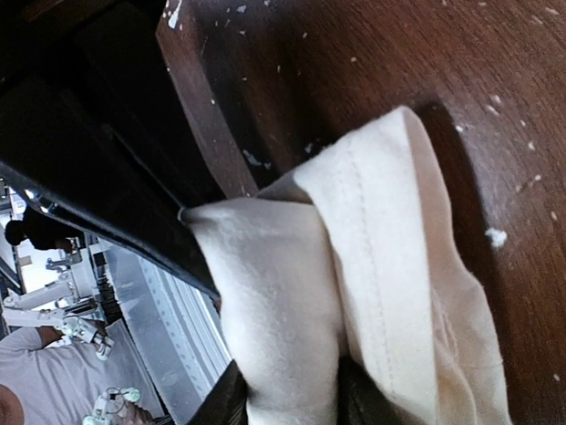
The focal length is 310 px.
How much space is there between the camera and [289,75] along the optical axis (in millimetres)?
86

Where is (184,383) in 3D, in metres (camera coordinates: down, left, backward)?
(0.190, 0.111, -0.298)

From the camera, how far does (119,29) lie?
0.062m

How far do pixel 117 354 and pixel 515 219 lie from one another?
105.7cm

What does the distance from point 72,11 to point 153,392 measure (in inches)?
38.78

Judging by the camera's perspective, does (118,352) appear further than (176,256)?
Yes

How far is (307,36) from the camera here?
0.255 ft

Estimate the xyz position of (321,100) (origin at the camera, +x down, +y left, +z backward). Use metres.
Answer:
(-0.030, -0.010, -0.080)

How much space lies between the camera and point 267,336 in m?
0.070

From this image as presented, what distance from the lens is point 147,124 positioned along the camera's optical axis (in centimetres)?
7.3

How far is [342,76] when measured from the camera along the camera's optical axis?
0.238ft

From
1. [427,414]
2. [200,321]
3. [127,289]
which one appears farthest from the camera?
[127,289]

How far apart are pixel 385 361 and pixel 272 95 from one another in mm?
83

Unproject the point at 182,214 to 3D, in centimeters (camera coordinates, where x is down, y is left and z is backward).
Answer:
(0.1, 2.7, -8.2)

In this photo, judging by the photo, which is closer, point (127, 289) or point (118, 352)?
point (127, 289)

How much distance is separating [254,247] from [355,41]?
56mm

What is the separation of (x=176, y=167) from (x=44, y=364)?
1124 millimetres

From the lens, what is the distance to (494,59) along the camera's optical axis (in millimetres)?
44

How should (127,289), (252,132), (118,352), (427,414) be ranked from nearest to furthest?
(427,414)
(252,132)
(127,289)
(118,352)

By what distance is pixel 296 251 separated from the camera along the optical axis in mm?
73

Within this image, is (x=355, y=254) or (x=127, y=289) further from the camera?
(x=127, y=289)

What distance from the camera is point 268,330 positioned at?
70mm

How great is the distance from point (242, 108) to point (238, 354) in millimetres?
82
